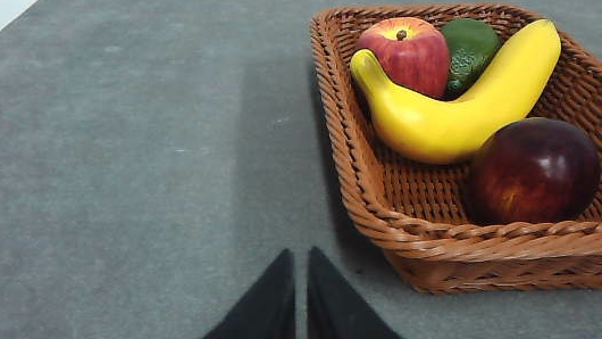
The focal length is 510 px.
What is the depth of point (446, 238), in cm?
21.2
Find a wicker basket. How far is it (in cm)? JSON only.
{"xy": [465, 239], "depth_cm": 21.1}
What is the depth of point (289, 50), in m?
0.519
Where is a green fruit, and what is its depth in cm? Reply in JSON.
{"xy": [471, 48], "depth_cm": 38.5}
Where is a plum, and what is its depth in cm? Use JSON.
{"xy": [533, 172], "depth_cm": 25.5}
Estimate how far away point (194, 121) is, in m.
0.400
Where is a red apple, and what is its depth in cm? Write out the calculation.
Pixel: (407, 52)
Edge pixels: (362, 34), (449, 67)
Apparent size = √((449 - 362)² + (67 - 34)²) = 93 px
Physical size ≈ 6.4 cm
Depth = focal length · physical size / apparent size = 510 · 6.4 / 93 = 35.1 cm
